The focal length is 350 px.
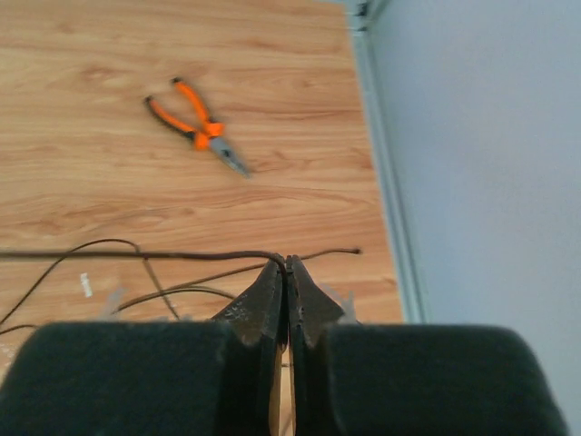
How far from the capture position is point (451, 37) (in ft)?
1.525

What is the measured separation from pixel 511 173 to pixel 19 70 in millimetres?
586

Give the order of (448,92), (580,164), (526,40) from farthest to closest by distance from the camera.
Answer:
(448,92)
(526,40)
(580,164)

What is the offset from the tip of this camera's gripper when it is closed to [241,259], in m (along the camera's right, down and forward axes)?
(-0.050, 0.033, 0.280)

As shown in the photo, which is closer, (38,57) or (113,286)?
(113,286)

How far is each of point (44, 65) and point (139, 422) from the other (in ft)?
1.716

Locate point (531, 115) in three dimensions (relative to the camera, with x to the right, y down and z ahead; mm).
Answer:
(258, -106, 370)

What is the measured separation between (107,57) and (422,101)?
442 mm

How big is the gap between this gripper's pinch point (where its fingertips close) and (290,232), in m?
0.306

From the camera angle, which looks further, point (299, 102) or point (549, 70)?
point (299, 102)

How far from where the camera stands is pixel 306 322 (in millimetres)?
77

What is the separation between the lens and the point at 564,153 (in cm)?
34.2

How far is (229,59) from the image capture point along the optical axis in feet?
1.615

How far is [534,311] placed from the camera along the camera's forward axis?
389 millimetres

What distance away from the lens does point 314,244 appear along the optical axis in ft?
1.508

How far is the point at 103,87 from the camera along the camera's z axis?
17.12 inches

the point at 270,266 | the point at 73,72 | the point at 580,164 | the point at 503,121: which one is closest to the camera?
the point at 270,266

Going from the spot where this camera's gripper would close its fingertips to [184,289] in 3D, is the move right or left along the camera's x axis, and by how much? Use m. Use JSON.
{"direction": "left", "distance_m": 0.112}

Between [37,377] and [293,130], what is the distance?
48.1cm

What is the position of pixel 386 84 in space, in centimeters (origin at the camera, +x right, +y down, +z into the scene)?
(17.1, -22.7, 61.0)

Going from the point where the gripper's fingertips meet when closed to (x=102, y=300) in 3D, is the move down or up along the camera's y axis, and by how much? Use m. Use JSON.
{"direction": "down", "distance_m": 0.072}

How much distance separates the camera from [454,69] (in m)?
0.467

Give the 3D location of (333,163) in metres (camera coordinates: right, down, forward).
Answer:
(0.064, -0.074, 0.497)

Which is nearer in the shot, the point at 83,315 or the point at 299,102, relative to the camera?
the point at 83,315

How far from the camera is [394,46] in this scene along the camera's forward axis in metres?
0.585

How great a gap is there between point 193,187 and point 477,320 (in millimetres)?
406

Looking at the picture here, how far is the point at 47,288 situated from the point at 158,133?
0.213 metres
